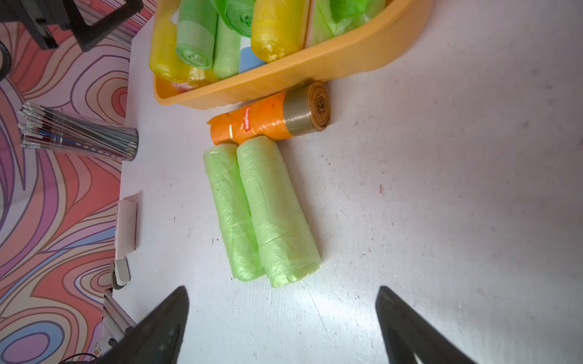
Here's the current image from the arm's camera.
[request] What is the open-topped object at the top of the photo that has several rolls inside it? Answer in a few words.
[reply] A yellow-orange plastic bin
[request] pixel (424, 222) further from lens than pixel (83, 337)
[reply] No.
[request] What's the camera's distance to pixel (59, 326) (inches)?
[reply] 20.9 inches.
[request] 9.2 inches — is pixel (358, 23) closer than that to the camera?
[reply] Yes.
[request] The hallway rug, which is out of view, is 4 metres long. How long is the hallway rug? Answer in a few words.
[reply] 4 metres
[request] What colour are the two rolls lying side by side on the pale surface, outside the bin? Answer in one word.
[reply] Green
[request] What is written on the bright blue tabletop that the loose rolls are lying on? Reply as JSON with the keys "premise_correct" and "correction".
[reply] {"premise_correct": false, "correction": "The surface under the loose rolls is pale grey-white, not bright blue."}
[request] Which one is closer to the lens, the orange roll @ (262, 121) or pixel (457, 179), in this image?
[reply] Pixel (457, 179).
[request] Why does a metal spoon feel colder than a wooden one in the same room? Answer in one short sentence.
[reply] Metal conducts heat away from your hand faster than wood does.
